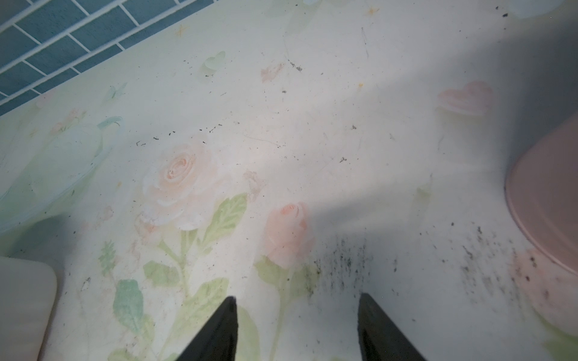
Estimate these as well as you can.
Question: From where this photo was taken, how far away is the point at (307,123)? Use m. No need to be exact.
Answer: 0.20

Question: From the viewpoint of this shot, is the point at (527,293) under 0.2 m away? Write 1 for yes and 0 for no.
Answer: 1

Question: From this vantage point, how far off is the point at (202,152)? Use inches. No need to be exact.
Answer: 9

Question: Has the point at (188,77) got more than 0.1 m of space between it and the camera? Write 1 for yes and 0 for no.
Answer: 1

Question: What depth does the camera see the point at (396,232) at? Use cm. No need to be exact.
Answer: 15

